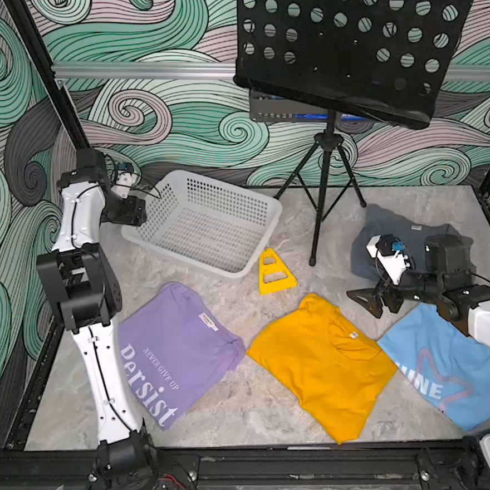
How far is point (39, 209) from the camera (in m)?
0.958
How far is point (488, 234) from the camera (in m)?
1.140
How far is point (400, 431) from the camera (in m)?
0.802
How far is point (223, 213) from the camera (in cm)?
114.6
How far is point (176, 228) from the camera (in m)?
1.127
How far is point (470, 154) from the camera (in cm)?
120.0
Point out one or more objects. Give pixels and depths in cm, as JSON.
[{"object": "yellow plastic triangular block", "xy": [275, 277], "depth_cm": 102.6}]
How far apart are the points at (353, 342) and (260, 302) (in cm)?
23.9
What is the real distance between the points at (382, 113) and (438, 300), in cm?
36.2
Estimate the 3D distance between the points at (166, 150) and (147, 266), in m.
0.351
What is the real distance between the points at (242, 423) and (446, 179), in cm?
92.0
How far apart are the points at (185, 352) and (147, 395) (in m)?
0.112
